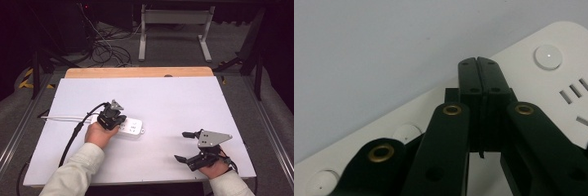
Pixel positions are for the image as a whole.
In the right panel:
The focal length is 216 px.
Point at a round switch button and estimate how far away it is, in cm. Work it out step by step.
Location: (547, 56)
Opposite edges: (534, 57), (561, 57)
Apparent span = 561 − 534 = 27 px
Real span ≈ 1.5 cm
Distance from the camera = focal length × real span ÷ apparent span = 216 × 1.5 ÷ 27 = 12.0 cm
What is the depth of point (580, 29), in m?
0.12
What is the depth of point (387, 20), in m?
0.17
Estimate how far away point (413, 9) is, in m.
0.17
